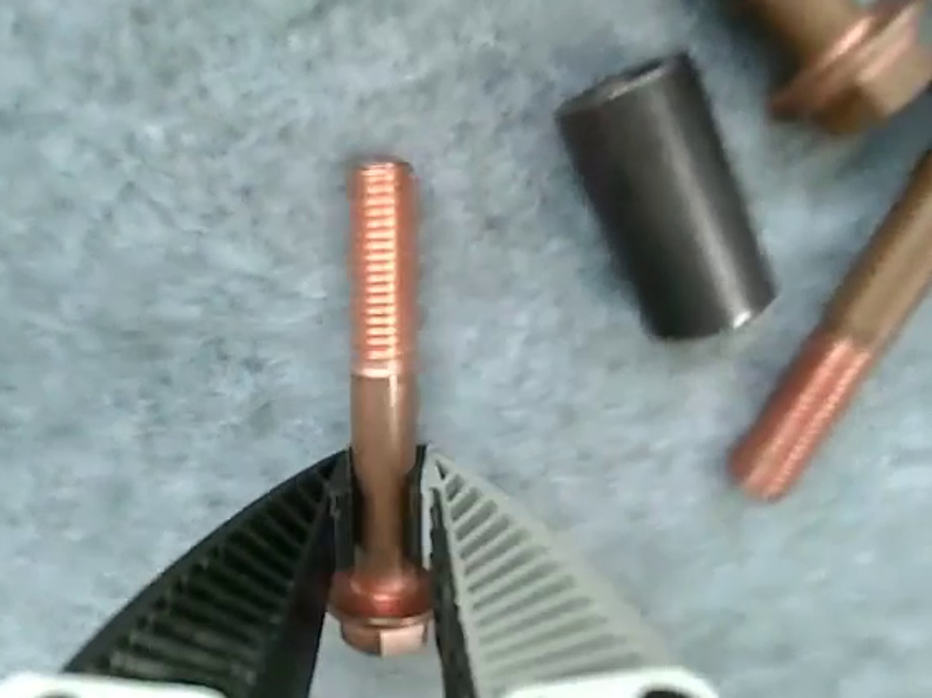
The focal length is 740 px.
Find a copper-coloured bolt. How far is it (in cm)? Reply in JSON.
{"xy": [381, 599], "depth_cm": 11.9}
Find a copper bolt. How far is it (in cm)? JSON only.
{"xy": [889, 277], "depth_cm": 10.1}
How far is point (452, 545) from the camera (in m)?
0.099
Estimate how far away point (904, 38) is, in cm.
8.4
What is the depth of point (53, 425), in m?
0.123
